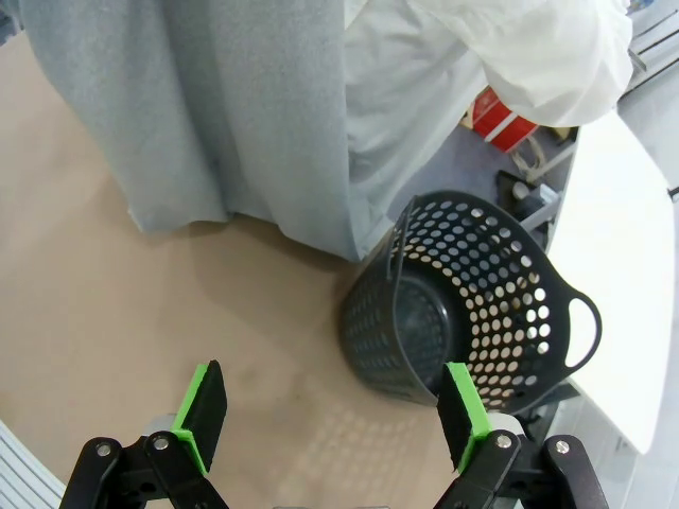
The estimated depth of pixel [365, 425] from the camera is 19 inches.
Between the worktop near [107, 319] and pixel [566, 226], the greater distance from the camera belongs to pixel [566, 226].
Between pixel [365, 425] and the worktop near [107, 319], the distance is 14 inches.
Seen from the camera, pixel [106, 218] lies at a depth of 18 inches.
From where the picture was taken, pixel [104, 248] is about 18 inches away.
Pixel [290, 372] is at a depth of 19 inches.
